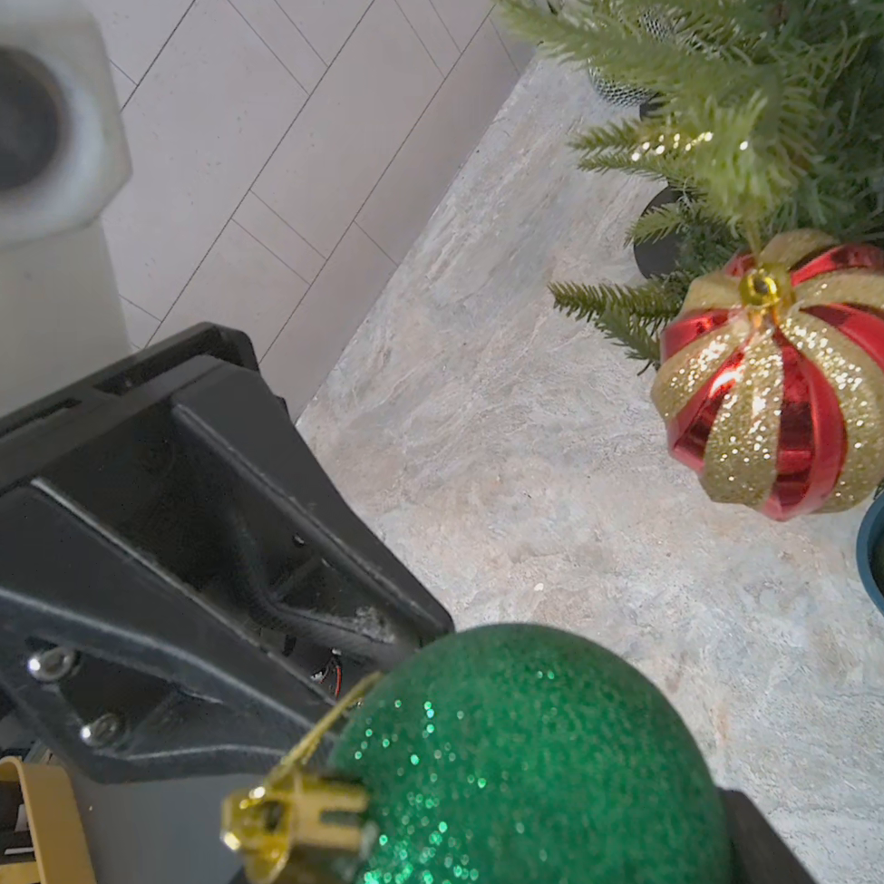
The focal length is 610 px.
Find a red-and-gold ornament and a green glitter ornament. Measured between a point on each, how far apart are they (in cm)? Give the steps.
Red-and-gold ornament: pixel (801, 348), depth ≈ 14.6 cm
Green glitter ornament: pixel (553, 854), depth ≈ 6.4 cm
Difference across the image ≈ 9.1 cm
Depth difference = 14.6 - 6.4 = 8.2 cm
Total distance = sqrt(difference across the image^2 + depth difference^2) = sqrt(9.1^2 + 8.2^2) = 12.2 cm
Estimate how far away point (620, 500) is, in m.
0.537
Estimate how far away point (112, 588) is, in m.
0.109
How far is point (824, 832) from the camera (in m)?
0.392
